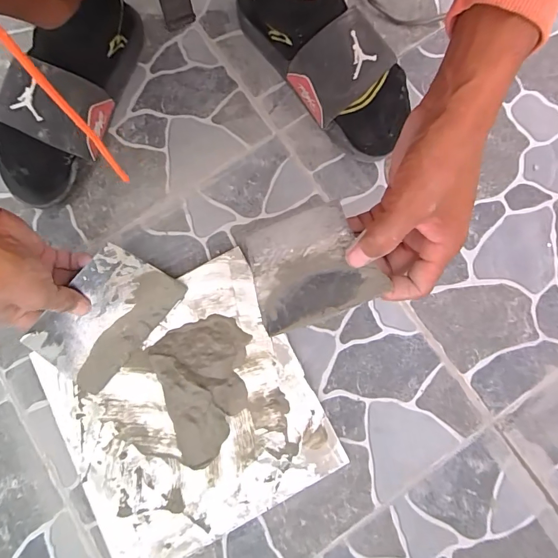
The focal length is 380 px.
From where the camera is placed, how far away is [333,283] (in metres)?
0.28

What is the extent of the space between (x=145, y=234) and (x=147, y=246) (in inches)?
0.57

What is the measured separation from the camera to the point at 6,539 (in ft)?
1.24

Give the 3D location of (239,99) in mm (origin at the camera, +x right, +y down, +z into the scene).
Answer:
(-48, -219, 468)

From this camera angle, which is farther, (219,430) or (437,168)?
(219,430)

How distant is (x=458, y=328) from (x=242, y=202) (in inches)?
10.96

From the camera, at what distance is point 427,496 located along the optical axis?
38.8cm

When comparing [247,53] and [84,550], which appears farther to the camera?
[247,53]

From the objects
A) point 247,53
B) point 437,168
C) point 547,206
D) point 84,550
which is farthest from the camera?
point 247,53

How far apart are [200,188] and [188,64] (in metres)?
0.17

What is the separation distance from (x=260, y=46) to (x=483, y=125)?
1.082 ft

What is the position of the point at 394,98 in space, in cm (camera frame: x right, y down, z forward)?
(12.6, -19.8, 42.2)

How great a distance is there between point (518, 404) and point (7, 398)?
0.54m

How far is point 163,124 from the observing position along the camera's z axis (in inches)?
18.30

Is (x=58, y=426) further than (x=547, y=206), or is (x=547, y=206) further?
(x=547, y=206)

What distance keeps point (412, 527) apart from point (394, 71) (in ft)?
1.57

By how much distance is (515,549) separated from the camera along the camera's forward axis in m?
0.38

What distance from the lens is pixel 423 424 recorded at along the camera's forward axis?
402 mm

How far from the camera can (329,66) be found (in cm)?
39.7

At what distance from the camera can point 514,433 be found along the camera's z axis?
39.7cm

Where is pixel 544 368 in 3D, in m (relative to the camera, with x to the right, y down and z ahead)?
(0.282, 0.095, 0.409)

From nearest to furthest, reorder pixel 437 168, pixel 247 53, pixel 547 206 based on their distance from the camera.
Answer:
pixel 437 168 < pixel 547 206 < pixel 247 53

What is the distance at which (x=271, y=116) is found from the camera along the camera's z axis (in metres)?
0.47
